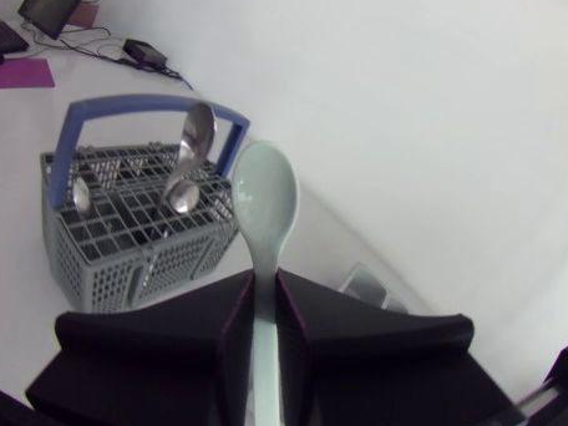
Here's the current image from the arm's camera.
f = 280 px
Operator: Ranking pixel 136,304 and pixel 376,258 by distance from the camera, which comes out farther?
Robot: pixel 376,258
Operator: Find the distance between pixel 147,288 and the camera. Use centimetres.
Robot: 26.2
Operator: Say how far pixel 136,304 is from pixel 478,258. Use centimetres.
Robot: 75.0
Operator: From this vantage point, how far off is pixel 246,194 (centimetres)?
Robot: 10.3
Operator: Of pixel 467,90 and pixel 60,120, is the latter farther from the camera?
Robot: No
Operator: need distance pixel 246,194 to pixel 60,120
Use centimetres.
Robot: 57.8
